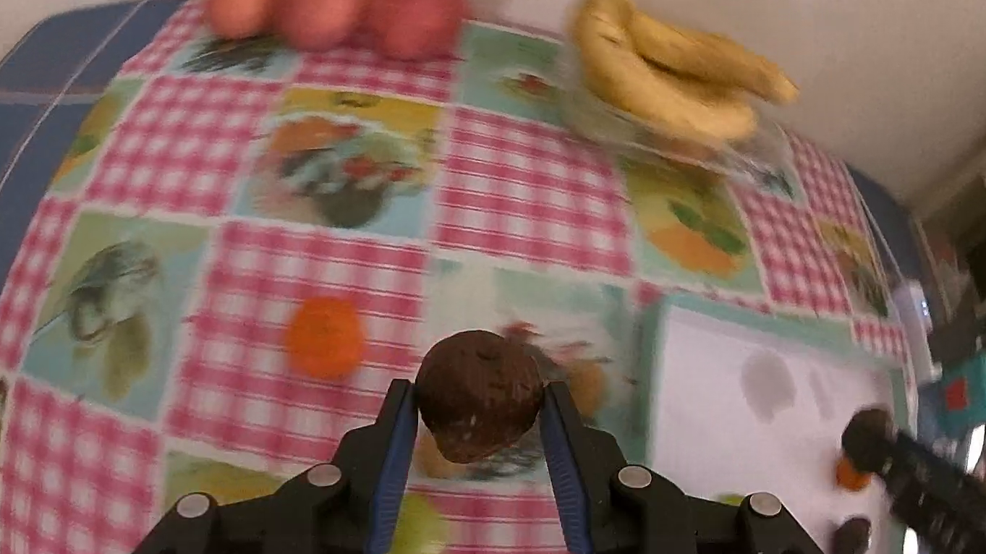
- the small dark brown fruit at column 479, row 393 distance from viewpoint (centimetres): 10.1
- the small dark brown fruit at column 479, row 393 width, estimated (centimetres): 3.2
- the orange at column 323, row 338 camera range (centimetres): 18.3
